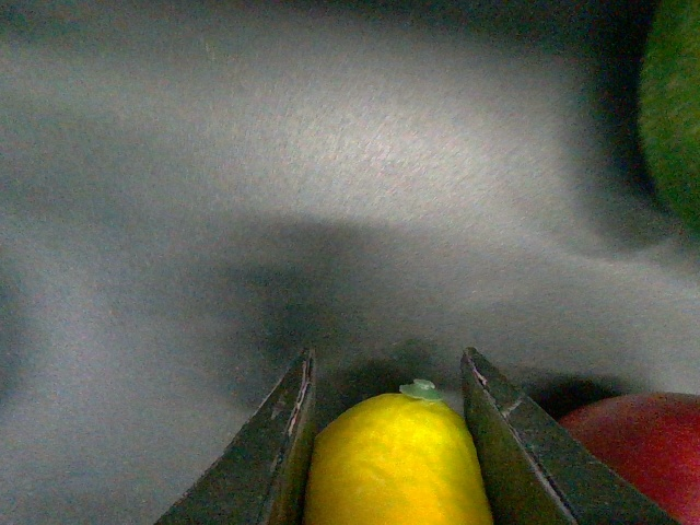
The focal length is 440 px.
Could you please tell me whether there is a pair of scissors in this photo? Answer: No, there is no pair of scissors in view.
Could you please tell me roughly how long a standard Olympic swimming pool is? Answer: A standard Olympic swimming pool is 50 metres long.
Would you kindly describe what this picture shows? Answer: A gripper's two dark jaws are on either side of a rounded yellow object, with a red object and a green object partly in view at the right, over a grey surface.
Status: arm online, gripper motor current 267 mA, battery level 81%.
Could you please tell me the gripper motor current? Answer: The gripper motor current is 267 mA.
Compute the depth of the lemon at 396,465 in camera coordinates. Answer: 7.6cm
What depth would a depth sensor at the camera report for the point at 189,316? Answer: 13.0cm
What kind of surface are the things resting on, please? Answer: A plain, dull grey surface.
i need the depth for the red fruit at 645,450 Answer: 8.6cm
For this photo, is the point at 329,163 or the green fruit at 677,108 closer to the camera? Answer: The green fruit
